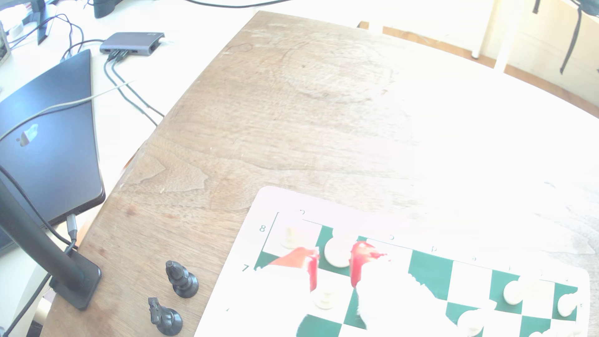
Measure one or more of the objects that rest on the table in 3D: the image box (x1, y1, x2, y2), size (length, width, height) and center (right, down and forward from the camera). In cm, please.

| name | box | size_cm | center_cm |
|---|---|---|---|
| black chess piece | [166, 260, 198, 298] | [2.0, 1.2, 4.2] | [-8.4, 7.9, 25.4] |

